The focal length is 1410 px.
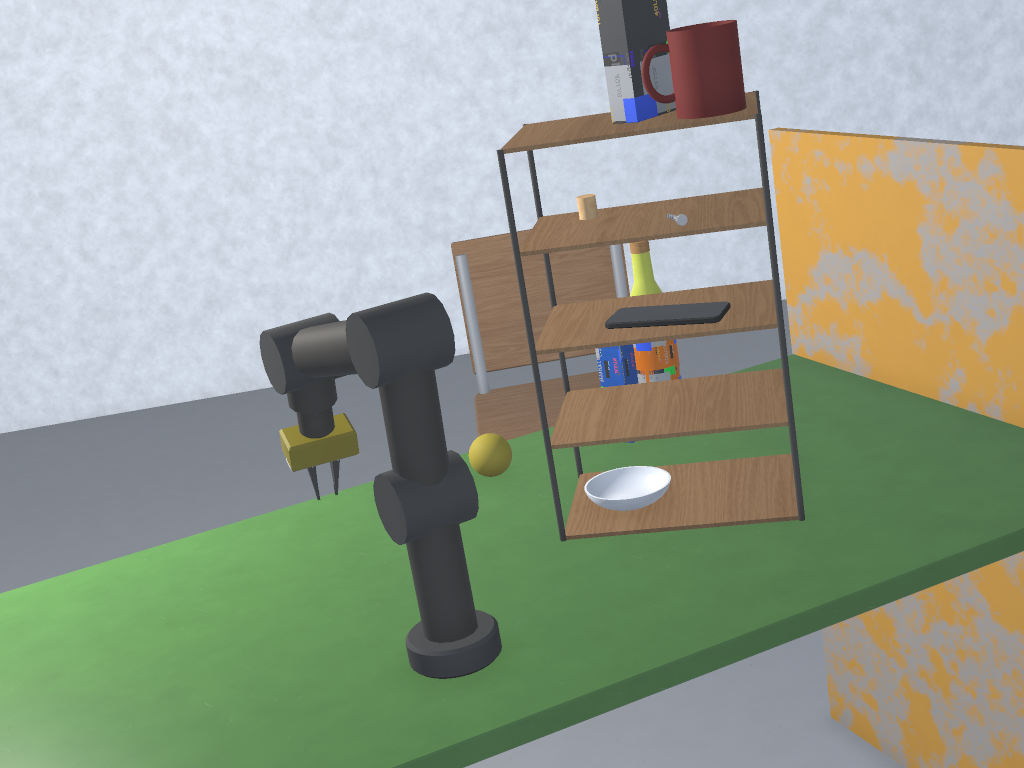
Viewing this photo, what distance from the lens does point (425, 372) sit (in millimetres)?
1489

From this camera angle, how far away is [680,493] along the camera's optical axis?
1962mm

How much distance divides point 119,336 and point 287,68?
1.26m

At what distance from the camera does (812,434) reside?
211.3cm

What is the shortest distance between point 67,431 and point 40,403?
0.21 m

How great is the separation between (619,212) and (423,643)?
66.9 cm

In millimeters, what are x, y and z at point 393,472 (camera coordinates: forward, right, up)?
(1536, -129, -97)

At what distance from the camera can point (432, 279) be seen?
18.347ft

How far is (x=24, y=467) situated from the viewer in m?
5.17

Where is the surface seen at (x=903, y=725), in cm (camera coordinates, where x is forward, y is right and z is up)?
(250.6, 69.7, -60.8)

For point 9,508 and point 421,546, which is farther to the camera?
point 9,508

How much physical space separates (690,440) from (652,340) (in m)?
0.43

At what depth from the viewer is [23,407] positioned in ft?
18.52

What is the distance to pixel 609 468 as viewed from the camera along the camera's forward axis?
6.935 feet

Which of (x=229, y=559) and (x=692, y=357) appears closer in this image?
(x=229, y=559)

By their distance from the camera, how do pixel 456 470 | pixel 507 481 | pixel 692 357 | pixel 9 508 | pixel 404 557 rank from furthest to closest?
1. pixel 692 357
2. pixel 9 508
3. pixel 507 481
4. pixel 404 557
5. pixel 456 470

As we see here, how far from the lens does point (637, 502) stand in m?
1.90
